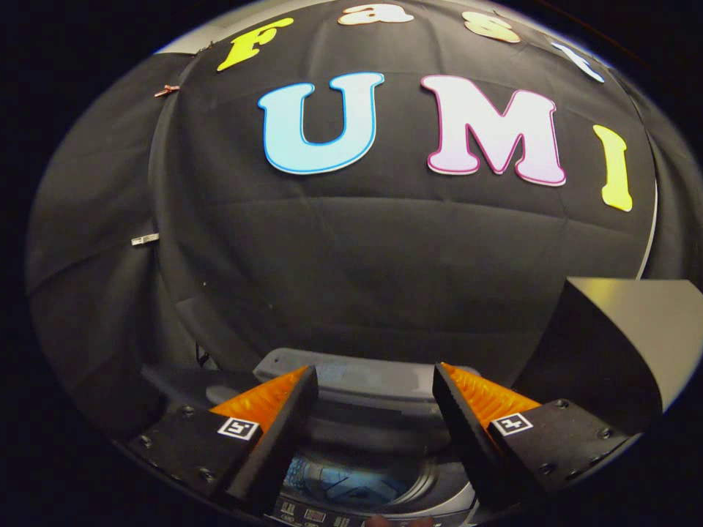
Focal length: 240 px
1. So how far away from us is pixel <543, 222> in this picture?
around 41.2 centimetres
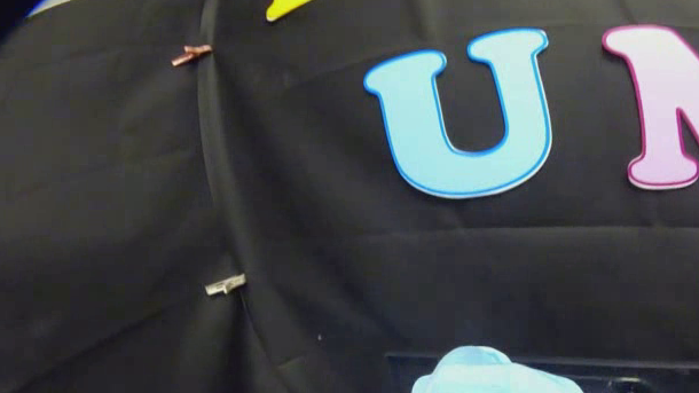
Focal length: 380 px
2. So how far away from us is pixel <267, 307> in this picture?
around 91.4 centimetres
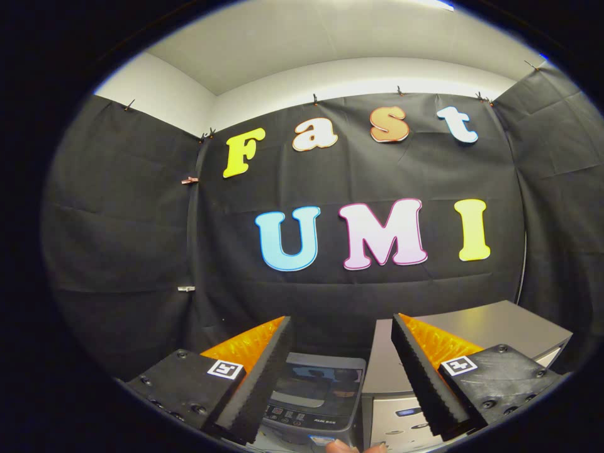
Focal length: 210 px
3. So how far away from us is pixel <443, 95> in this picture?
around 75.4 centimetres
